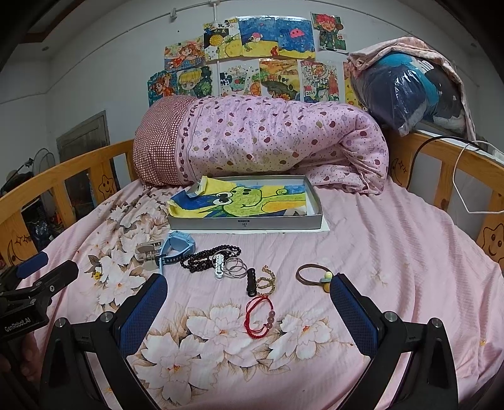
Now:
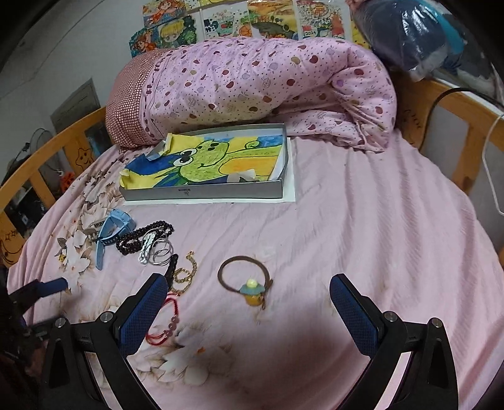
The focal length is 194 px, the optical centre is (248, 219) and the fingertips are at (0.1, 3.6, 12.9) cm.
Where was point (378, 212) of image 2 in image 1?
[388, 231]
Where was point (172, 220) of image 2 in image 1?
[235, 245]
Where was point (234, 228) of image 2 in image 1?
[295, 249]
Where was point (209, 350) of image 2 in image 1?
[312, 326]
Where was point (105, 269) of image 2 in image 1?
[172, 285]
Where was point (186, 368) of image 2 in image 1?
[296, 347]
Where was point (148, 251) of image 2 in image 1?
[222, 267]
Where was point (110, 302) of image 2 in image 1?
[186, 314]
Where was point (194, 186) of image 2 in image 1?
[253, 218]
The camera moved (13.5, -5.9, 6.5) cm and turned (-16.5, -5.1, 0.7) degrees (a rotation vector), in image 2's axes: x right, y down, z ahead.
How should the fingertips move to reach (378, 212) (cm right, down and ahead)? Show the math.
In image 1: (388, 231)
Lens distortion: too large to triangulate
Depth ≈ 22.2 cm
Right of the camera ≈ 17.8 cm
Down from the camera ≈ -1.0 cm
Offset = (right, down, depth) − fingertips = (17.8, -1.0, 22.2) − (0.1, 3.6, 12.9) = (17.7, -4.6, 9.3) cm
Between the fingers? no
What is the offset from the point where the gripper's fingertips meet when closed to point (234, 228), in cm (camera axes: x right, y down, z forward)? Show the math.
In image 1: (295, 249)
Lens distortion: small
Without the rotation = (295, 249) rotated by (16.5, 5.1, -0.7) degrees = (314, 192)
Parallax in x = 314 − 234 = 80 px
Pixels from centre = 314 − 248 = 66 px
Depth = (focal length × move right − pixels from centre × move ahead) / parallax = (194 × 13.5 − 66 × 6.5) / 80 = (2619 − 429) / 80 = 2190 / 80 = 27.4 cm
Right of the camera = (x − centre x) × depth / focal length = (234 − 248) × 27.4 / 194 = -2.0 cm
Down from the camera = (y − centre y) × depth / focal length = (228 − 219) × 27.4 / 194 = 1.3 cm
Offset = (right, down, depth) − fingertips = (-2.0, 1.3, 27.4) − (0.1, 3.6, 12.9) = (-2.1, -2.3, 14.5) cm
Between the fingers? no
